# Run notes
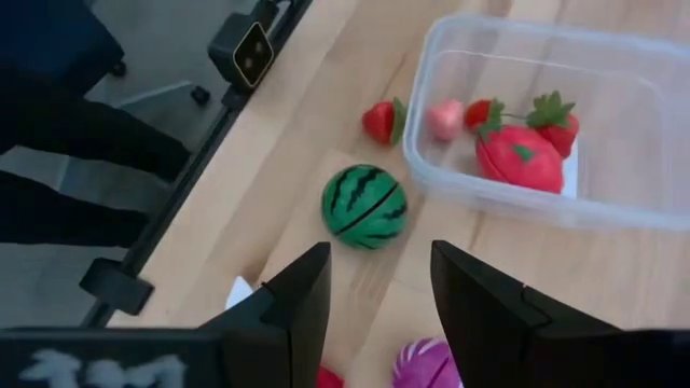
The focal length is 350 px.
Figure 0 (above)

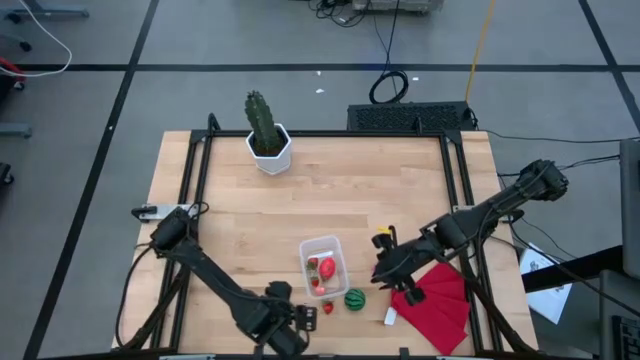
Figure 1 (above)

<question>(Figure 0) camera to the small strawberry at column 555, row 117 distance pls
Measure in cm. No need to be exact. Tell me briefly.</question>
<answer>26 centimeters.</answer>
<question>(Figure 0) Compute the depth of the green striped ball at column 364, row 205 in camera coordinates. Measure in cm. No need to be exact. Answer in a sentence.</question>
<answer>Its depth is about 23 centimeters.</answer>
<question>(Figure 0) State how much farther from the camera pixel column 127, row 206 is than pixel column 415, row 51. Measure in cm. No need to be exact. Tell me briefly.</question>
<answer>Close to 79 centimeters.</answer>
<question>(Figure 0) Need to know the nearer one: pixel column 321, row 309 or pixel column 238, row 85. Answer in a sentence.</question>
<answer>It's pixel column 321, row 309.</answer>
